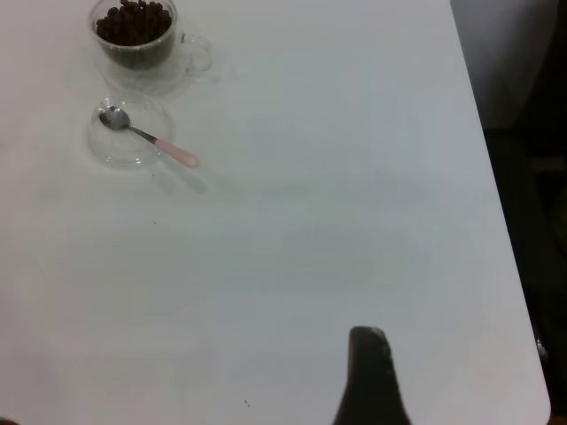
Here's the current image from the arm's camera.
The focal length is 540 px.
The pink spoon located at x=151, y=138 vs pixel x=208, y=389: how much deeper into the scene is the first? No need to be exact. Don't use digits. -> One hundred seven millimetres
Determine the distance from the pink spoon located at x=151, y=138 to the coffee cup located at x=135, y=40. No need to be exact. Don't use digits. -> Ninety-seven millimetres
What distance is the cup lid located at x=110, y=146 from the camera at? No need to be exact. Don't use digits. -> Five hundred forty-five millimetres
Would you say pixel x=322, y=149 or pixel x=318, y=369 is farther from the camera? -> Pixel x=322, y=149
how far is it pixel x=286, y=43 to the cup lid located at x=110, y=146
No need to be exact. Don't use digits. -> Two hundred thirty-four millimetres
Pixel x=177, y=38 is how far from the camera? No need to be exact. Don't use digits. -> Six hundred twenty-two millimetres
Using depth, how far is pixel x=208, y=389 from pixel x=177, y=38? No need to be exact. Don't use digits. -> Three hundred ninety-five millimetres
